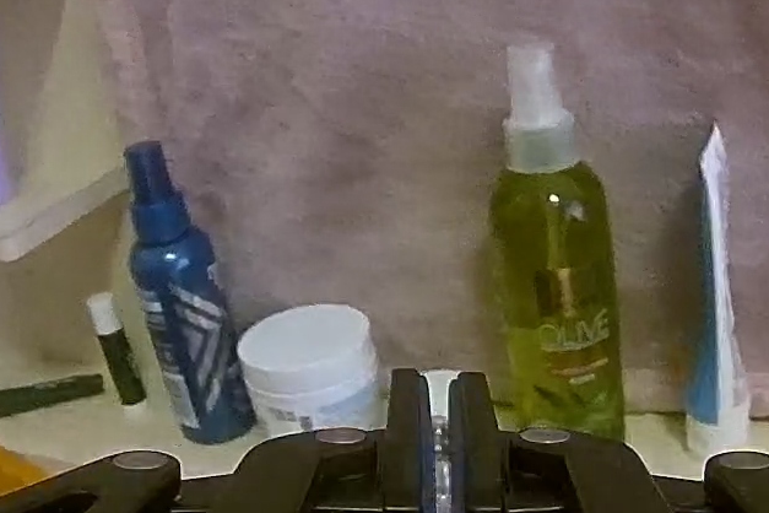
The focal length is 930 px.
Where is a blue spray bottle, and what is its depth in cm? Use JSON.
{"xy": [174, 264], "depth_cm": 41.8}
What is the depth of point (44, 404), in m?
0.500
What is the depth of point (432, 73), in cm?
38.5
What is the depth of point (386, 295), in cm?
43.3
